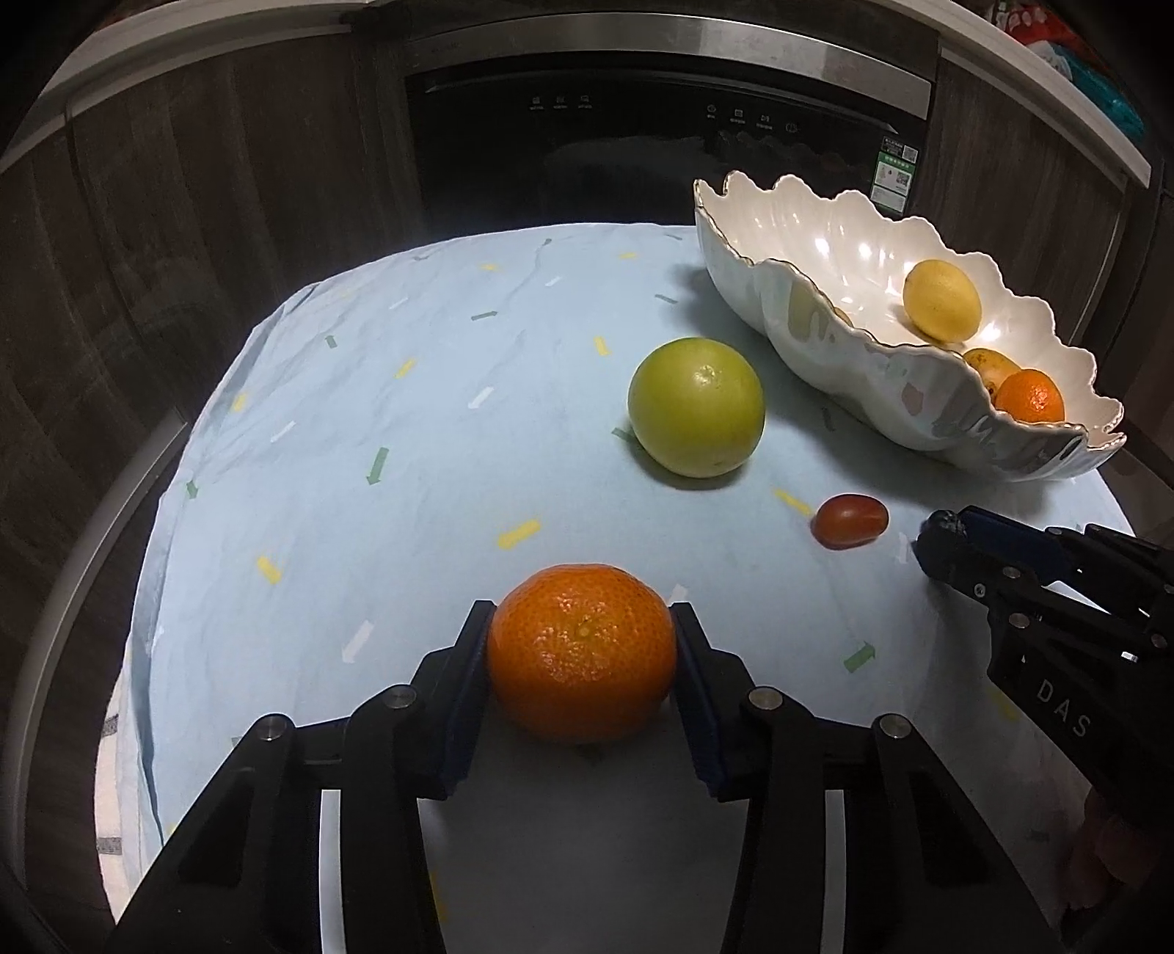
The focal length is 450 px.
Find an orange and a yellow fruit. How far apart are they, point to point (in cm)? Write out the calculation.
Orange: pixel (580, 650), depth ≈ 8.9 cm
Yellow fruit: pixel (695, 395), depth ≈ 13.3 cm
Difference in the image plane ≈ 7.2 cm
Depth difference = 13.3 − 8.9 = 4.4 cm
Straight-line distance = √(difference in the image plane² + depth difference²) = √(7.2² + 4.4²) = 8.4 cm
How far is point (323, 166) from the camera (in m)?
0.347
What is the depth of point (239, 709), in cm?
10.1
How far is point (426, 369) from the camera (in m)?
0.200
